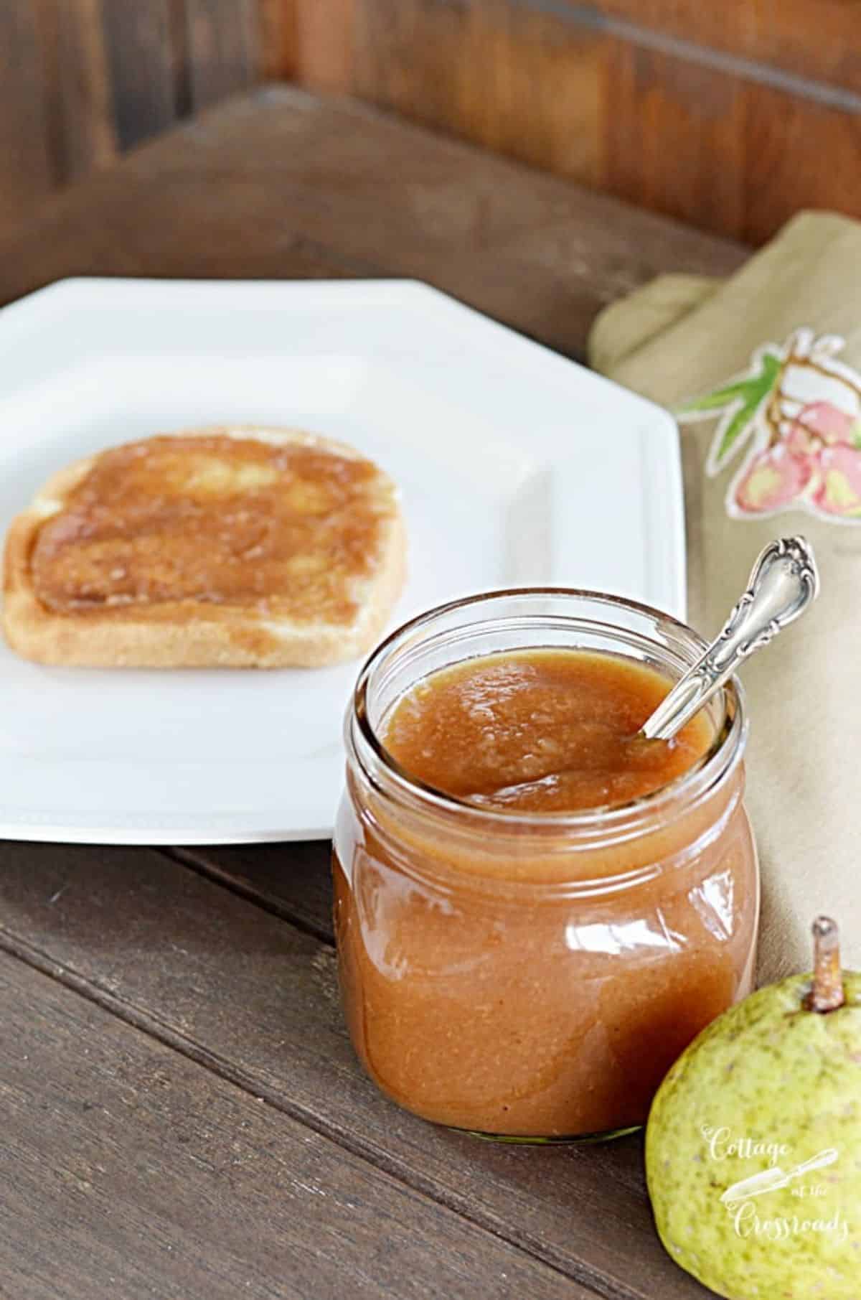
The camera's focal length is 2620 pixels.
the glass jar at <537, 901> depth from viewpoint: 53.2 centimetres
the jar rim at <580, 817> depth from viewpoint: 52.2 centimetres
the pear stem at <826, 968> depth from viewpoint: 51.5 centimetres
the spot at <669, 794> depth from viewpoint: 52.9 centimetres
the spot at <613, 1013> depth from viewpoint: 54.5 centimetres
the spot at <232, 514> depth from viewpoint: 74.2 centimetres
